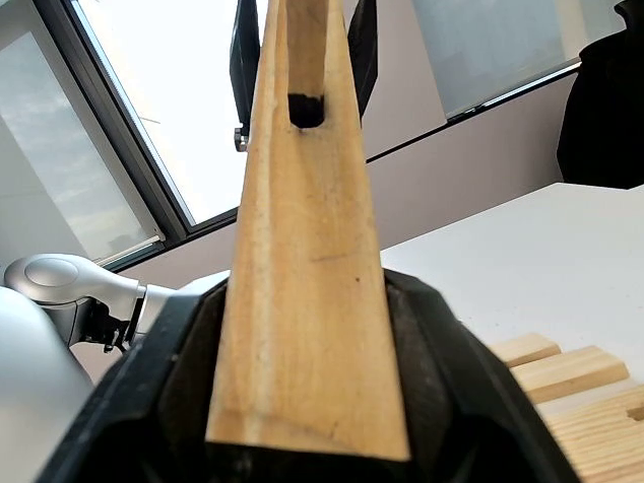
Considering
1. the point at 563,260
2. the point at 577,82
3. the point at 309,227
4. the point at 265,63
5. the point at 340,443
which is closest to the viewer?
the point at 340,443

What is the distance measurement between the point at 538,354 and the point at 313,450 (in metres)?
0.371

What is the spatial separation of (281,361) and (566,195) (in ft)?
2.864

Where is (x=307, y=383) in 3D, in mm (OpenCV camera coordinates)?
(-3, 30, 64)

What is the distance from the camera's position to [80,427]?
0.047 m

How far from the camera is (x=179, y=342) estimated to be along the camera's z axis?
0.060 m

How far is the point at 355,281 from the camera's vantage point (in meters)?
0.077

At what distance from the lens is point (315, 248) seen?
0.082 metres

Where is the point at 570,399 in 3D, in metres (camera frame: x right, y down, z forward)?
(0.237, 0.151, 0.290)

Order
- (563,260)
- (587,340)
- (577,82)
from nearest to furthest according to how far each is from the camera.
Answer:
(587,340), (563,260), (577,82)

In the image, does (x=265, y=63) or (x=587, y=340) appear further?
(x=587, y=340)

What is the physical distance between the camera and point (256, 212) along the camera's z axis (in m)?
0.087

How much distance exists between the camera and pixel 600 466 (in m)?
0.211

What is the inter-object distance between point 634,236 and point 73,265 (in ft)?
2.537

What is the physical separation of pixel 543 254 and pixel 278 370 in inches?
24.22

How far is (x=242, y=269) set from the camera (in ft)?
0.254

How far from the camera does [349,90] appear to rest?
114mm

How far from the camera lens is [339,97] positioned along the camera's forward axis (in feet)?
0.363

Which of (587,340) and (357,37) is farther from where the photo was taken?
(587,340)

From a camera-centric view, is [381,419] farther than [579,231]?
No

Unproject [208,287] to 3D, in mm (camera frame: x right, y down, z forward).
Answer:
(-29, 12, 79)

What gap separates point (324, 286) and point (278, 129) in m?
0.056

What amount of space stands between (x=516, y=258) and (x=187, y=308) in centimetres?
62.6
